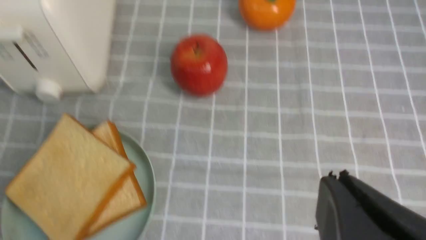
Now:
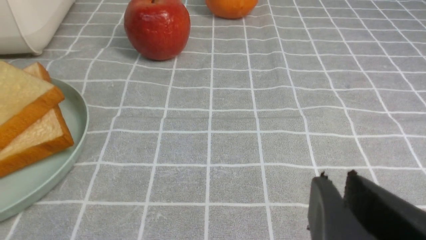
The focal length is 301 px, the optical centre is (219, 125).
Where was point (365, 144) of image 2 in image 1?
hidden
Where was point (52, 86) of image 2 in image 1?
[128, 162]
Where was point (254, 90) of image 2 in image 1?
[281, 139]
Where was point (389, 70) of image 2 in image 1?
[406, 114]
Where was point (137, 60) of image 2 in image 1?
[181, 95]
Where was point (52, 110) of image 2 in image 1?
[128, 178]
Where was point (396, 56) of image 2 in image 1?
[417, 92]
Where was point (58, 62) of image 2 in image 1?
[118, 104]
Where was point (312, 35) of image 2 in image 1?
[341, 60]
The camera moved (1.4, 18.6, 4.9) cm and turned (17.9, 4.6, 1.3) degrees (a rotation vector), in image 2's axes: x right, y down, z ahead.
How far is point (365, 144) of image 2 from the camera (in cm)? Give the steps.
In image 1: hidden, so can't triangulate
Depth ≈ 29.1 cm
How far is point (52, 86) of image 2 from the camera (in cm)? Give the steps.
In image 1: (128, 162)
Lens distortion: small
Without the rotation = (128, 162) rotated by (-17.9, -4.6, -1.3) degrees = (92, 270)
Disparity in y = 270 - 86 = 184 px
Pixels from centre = 270 - 125 = 145 px
Depth = (focal length * move down - pixels from centre * move ahead) / disparity = (301 * 18.6 - 145 * 4.9) / 184 = (5598.6 - 710.5) / 184 = 4888.1 / 184 = 26.6 cm
